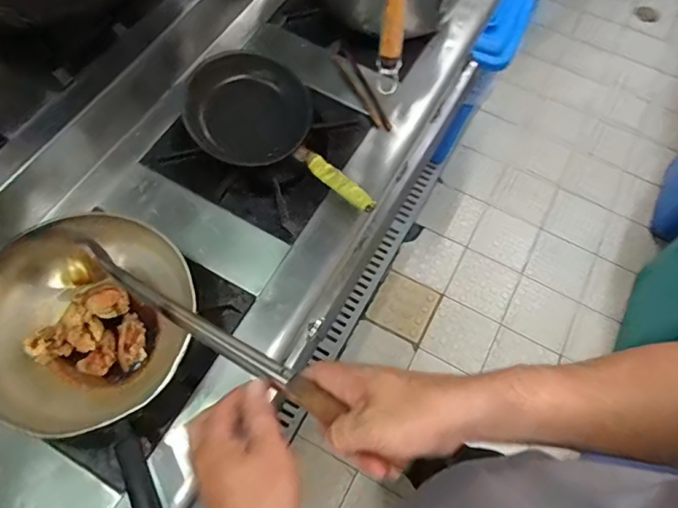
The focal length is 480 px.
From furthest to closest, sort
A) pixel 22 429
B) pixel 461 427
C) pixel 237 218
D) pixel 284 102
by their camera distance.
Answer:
pixel 284 102 → pixel 237 218 → pixel 22 429 → pixel 461 427

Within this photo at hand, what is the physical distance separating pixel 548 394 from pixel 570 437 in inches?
1.61

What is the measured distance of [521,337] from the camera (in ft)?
5.154

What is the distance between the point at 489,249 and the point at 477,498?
1467 mm

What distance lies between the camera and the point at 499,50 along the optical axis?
1.381 meters

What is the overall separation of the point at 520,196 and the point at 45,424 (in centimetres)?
172.0

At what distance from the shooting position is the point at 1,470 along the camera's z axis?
0.618 metres

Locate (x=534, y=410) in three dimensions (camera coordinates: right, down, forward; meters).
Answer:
(0.147, 0.118, 0.362)

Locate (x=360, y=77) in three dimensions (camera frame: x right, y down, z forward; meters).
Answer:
(0.042, -0.341, 0.930)

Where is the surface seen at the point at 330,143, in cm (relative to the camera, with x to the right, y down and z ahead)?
(-1.5, -20.1, 88.0)

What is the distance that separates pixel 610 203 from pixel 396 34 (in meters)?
1.602

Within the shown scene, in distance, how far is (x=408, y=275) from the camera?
166.2 cm

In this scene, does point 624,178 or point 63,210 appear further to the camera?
point 624,178

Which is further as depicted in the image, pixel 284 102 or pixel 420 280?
pixel 420 280

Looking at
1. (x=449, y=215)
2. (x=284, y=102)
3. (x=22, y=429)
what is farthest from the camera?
(x=449, y=215)

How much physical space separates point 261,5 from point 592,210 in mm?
1370

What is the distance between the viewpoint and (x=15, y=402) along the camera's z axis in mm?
578

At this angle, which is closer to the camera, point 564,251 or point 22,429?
point 22,429

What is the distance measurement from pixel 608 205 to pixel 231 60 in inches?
66.77

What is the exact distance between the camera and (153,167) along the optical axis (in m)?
0.826

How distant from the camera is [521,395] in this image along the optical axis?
362mm

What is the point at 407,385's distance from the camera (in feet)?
1.195

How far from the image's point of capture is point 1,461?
2.038 feet
